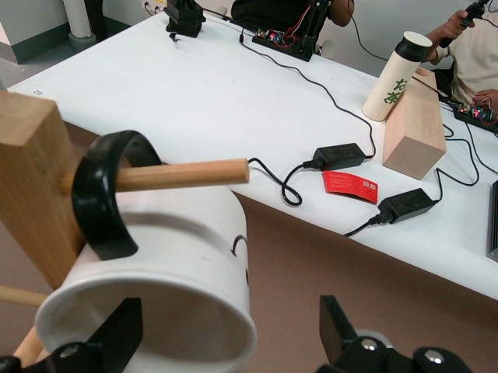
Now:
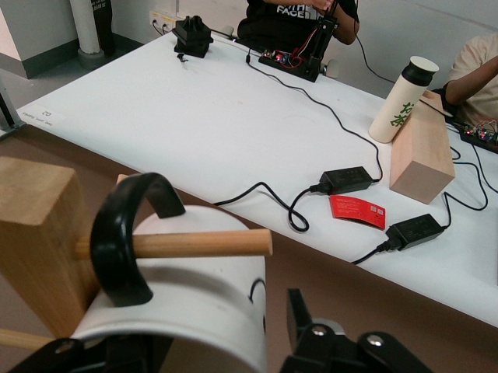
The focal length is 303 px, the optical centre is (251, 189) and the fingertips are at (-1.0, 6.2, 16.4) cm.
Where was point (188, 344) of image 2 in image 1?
[175, 291]
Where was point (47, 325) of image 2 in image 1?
[38, 266]
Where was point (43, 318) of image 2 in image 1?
[34, 257]
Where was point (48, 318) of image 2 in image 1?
[38, 258]
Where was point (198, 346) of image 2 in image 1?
[183, 292]
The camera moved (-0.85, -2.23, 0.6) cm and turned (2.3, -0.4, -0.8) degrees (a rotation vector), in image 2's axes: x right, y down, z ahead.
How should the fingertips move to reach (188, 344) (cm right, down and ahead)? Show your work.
Same point in image 1: (175, 291)
Lens distortion: small
Corrected for the turn = (175, 291) rotated by (-2.3, 0.4, 0.8) degrees = (175, 303)
Parallax in y = 303 - 344 = -41 px
Pixels from centre = 303 - 189 = 114 px
Depth = (focal length * move down - pixels from centre * move ahead) / parallax = (303 * (-2.23) - 114 * 0.6) / (-41) = (-675.69 - 68.4) / (-41) = -744.09 / (-41) = 18.1 cm
Right of the camera = (x - centre x) * depth / focal length = (188 - 251) * 18.1 / 303 = -3.8 cm
Down from the camera = (y - centre y) * depth / focal length = (344 - 189) * 18.1 / 303 = 9.3 cm
Offset = (right, down, depth) - fingertips = (-3.8, 9.3, 18.1) - (-1.0, 6.2, 16.4) = (-2.8, 3.1, 1.7) cm
Between the fingers? no
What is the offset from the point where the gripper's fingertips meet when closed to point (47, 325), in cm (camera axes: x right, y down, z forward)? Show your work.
Same point in image 1: (38, 266)
Lens distortion: small
Corrected for the turn = (38, 266) rotated by (-2.3, 0.4, 0.8) degrees = (38, 276)
Parallax in y = 276 - 325 = -49 px
Pixels from centre = 276 - 189 = 87 px
Depth = (focal length * move down - pixels from centre * move ahead) / parallax = (303 * (-2.23) - 87 * 0.6) / (-49) = (-675.69 - 52.2) / (-49) = -727.89 / (-49) = 14.9 cm
Right of the camera ~ -10.2 cm
Down from the camera ~ 6.8 cm
Offset = (right, down, depth) - fingertips = (-10.2, 6.8, 14.9) - (-1.0, 6.2, 16.4) = (-9.2, 0.6, -1.5) cm
Between the fingers? no
